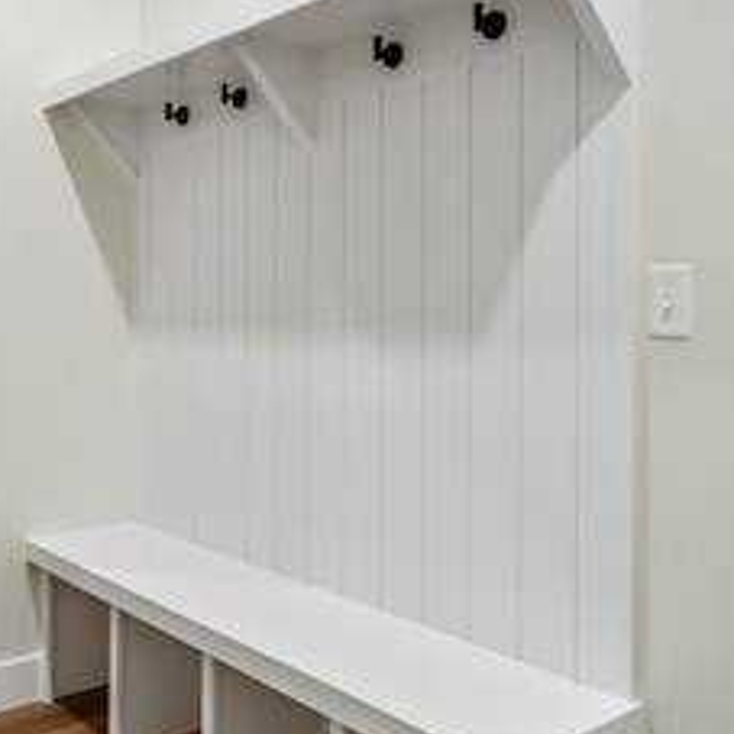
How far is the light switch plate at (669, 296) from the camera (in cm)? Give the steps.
Opposite edges: (670, 263), (669, 339)
Real span ≈ 12.2 cm
Apparent span = sqrt((670 - 669)^2 + (339 - 263)^2) = 76 px
Focal length ≈ 1010 px
Depth = focal length * real span / apparent span = 1010 * 12.2 / 76 = 162.1 cm
